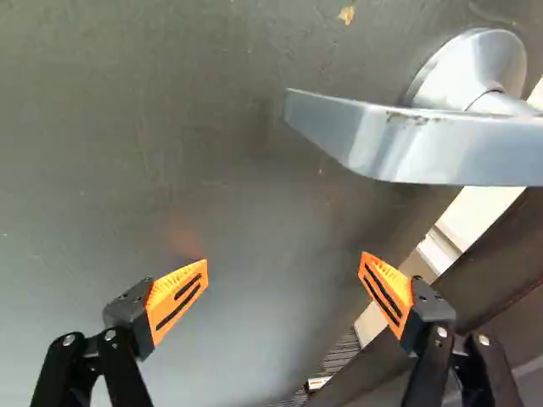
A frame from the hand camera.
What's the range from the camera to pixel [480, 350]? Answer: roughly 3.6 inches
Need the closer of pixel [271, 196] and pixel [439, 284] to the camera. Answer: pixel [271, 196]
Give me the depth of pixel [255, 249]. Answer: roughly 8.4 inches
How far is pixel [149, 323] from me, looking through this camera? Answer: roughly 4.4 inches
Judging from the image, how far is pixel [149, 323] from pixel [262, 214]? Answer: roughly 4.6 inches
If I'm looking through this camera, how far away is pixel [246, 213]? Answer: roughly 7.4 inches
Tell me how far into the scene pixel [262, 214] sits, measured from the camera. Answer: roughly 7.6 inches
